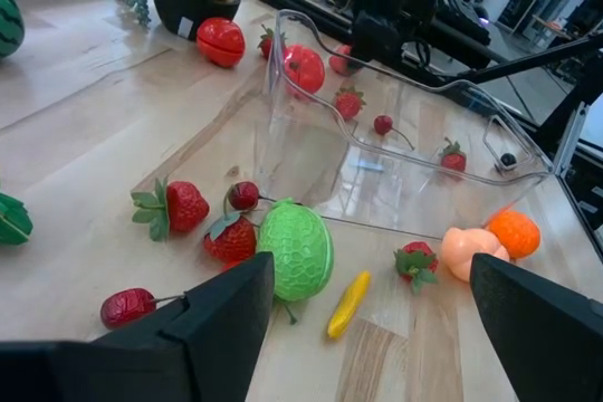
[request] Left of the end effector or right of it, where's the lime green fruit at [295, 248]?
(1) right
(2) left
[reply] (2) left
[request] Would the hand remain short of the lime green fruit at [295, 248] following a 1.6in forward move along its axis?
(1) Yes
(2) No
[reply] (1) Yes
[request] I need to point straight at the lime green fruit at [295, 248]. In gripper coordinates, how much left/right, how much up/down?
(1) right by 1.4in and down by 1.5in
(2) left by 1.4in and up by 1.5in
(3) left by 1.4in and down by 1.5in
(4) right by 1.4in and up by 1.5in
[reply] (3) left by 1.4in and down by 1.5in
